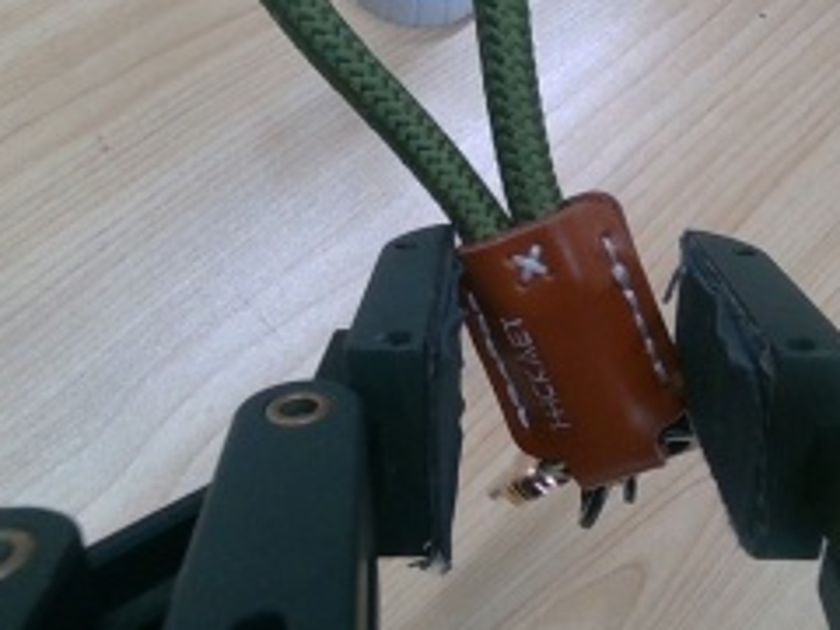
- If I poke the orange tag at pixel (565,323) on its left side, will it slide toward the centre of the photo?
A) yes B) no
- B) no
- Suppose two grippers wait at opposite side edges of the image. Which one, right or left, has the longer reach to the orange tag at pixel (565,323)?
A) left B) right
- A) left
